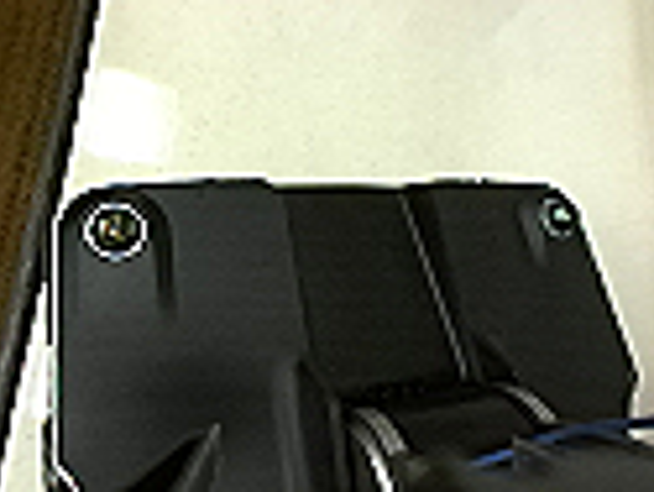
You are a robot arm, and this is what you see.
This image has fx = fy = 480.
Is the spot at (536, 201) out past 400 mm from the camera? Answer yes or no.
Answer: yes
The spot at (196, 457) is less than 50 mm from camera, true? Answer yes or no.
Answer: no
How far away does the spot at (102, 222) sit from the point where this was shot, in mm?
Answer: 414 mm
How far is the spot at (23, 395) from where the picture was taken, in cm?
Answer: 61.5 cm
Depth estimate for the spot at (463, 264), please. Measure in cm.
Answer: 55.6 cm
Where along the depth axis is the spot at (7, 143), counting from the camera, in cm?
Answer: 67.5 cm
